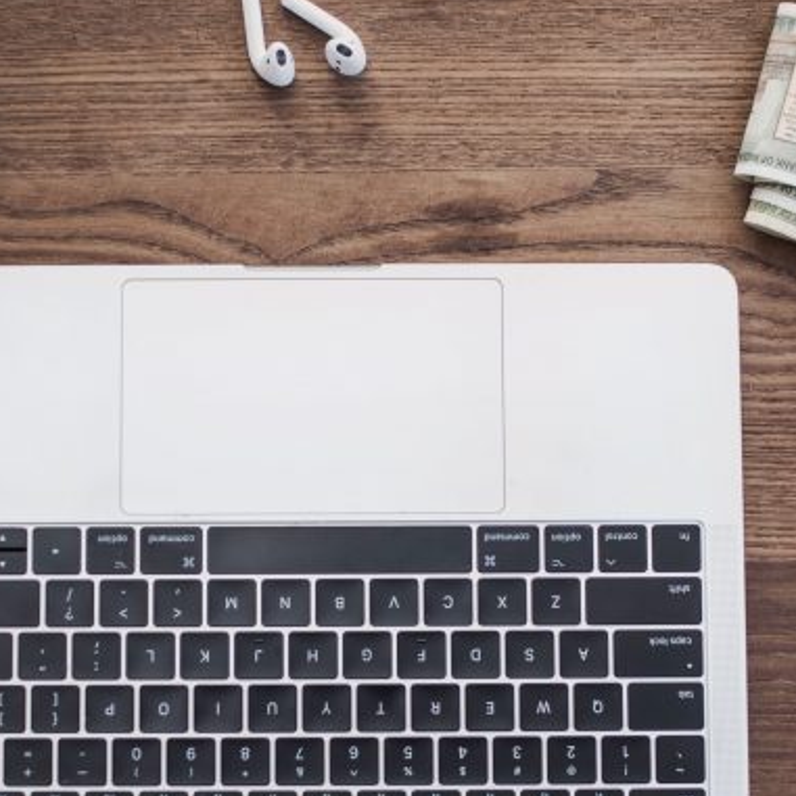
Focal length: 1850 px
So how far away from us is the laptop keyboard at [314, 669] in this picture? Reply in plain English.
The z-distance from the camera to the laptop keyboard at [314, 669] is 64.8 cm.
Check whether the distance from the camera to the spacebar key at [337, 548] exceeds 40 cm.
Yep
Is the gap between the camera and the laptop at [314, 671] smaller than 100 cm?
Yep
